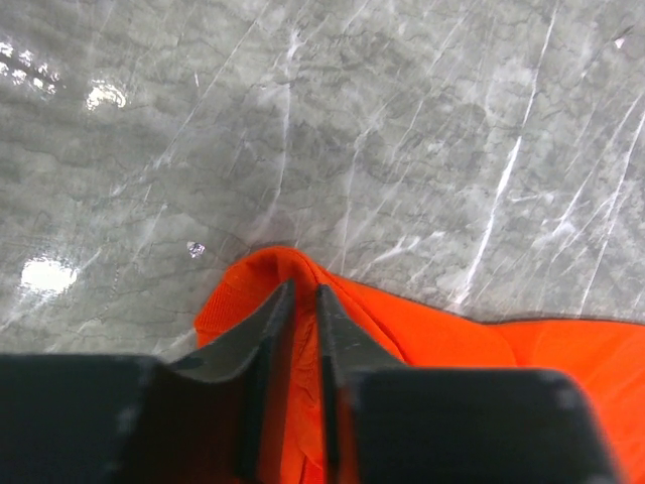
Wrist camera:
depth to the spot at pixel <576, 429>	0.030 m
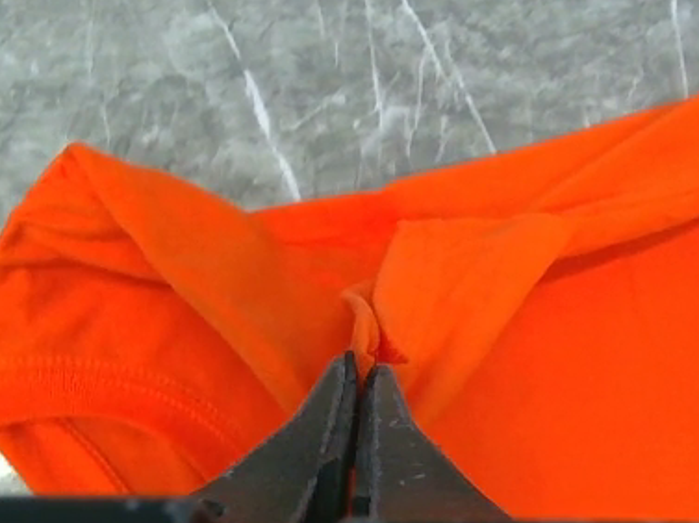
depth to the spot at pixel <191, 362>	0.293 m
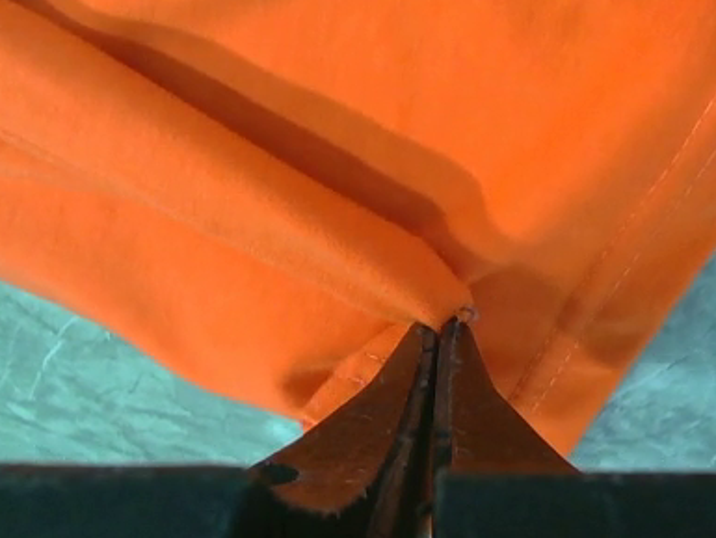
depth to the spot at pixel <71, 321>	0.219 m
